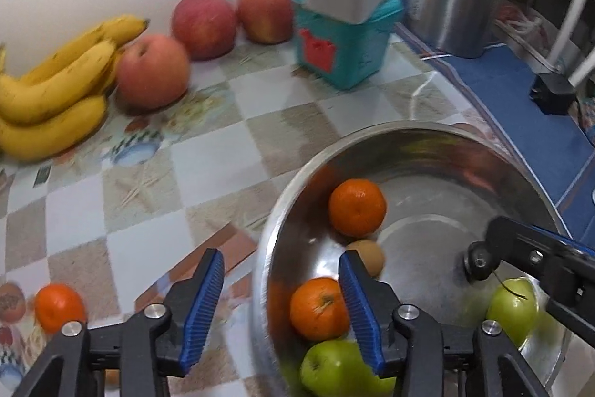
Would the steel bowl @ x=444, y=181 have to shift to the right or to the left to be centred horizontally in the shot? left
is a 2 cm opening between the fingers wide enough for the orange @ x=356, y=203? No.
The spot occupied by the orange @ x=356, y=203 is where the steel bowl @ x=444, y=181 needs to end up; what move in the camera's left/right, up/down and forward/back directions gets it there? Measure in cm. 8 left; 1 down; 3 back
